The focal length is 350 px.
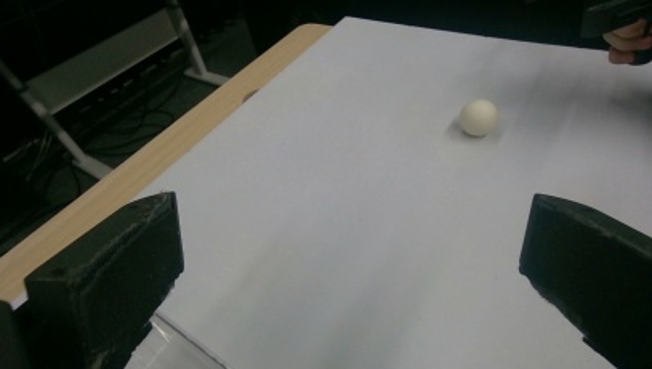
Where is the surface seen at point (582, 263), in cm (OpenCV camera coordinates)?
(4.9, 1.5, 6.7)

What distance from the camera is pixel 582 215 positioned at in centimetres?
6.8

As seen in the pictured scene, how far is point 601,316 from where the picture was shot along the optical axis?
2.58 inches

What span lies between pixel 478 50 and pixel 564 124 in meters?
0.18

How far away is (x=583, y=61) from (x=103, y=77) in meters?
1.84

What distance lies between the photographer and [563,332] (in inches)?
10.06

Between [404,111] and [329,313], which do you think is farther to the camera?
[404,111]

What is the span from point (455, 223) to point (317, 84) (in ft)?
0.96

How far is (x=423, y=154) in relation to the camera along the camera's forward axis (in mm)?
391

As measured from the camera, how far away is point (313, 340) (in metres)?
0.27

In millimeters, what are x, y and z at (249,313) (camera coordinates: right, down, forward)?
(-65, 110, 295)

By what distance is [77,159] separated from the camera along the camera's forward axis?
58.44 inches

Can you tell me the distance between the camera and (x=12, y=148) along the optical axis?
4.561 ft

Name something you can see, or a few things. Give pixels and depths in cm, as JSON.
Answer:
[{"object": "ball", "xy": [479, 116], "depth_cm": 37.2}]

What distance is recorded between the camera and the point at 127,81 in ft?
6.56

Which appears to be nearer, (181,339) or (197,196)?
(181,339)

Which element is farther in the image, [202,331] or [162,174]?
[162,174]

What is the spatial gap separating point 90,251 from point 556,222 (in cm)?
9.0
